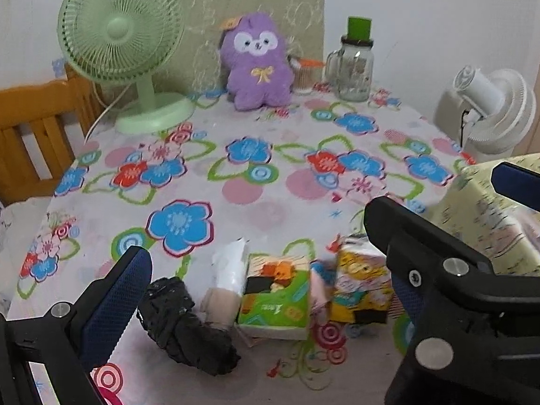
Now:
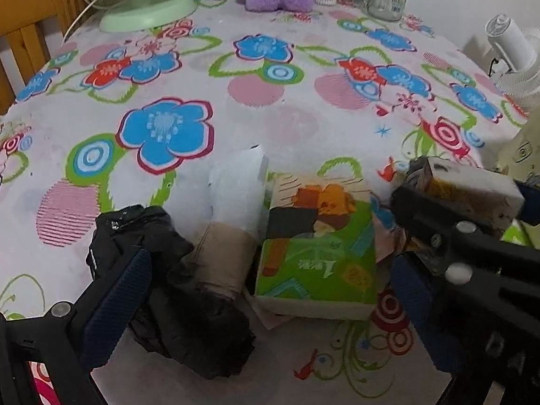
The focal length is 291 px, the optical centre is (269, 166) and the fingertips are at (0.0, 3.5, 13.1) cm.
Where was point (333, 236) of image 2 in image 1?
[282, 291]
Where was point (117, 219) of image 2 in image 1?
[152, 288]
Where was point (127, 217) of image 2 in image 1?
[158, 286]
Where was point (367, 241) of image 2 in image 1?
[302, 293]
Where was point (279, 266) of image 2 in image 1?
[250, 308]
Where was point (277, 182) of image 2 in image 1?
[251, 261]
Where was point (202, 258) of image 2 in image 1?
[209, 308]
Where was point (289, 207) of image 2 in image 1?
[258, 276]
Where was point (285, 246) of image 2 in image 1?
[254, 297]
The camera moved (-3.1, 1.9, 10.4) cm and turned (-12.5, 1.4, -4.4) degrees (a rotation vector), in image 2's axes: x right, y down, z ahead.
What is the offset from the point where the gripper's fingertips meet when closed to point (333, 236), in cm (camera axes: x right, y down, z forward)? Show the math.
Match in image 1: (282, 291)
Lens distortion: too large to triangulate
Depth by eye ~ 12.7 cm
Right of the camera ~ 2.9 cm
Down from the camera ~ 3.2 cm
From the fingertips = (right, down, depth) - fingertips = (2.9, 3.2, 12.7) - (0.0, 3.5, 13.1) = (2.9, -0.3, -0.4) cm
Between the fingers? maybe
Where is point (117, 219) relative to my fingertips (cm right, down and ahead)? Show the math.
Match in image 1: (152, 288)
Lens distortion: too large to triangulate
Depth by eye ~ 13.2 cm
Right of the camera ~ -7.8 cm
Down from the camera ~ 2.7 cm
From the fingertips = (right, down, depth) - fingertips = (-7.8, 2.7, 13.2) - (0.0, 3.5, 13.1) = (-7.8, -0.8, 0.1) cm
Between the fingers? no
